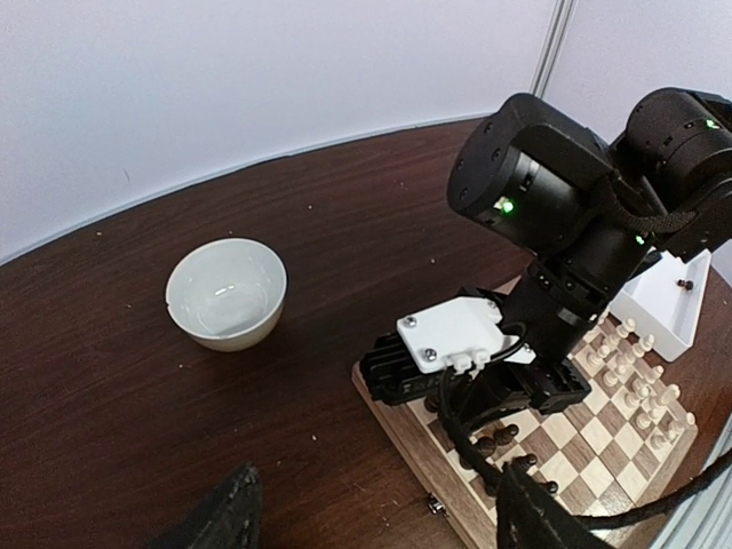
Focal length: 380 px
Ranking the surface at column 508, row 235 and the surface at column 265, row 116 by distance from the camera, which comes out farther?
surface at column 265, row 116
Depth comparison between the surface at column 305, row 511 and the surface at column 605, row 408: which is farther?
surface at column 605, row 408
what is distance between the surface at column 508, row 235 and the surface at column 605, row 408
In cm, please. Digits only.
26.7
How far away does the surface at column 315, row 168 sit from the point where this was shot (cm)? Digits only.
56.4
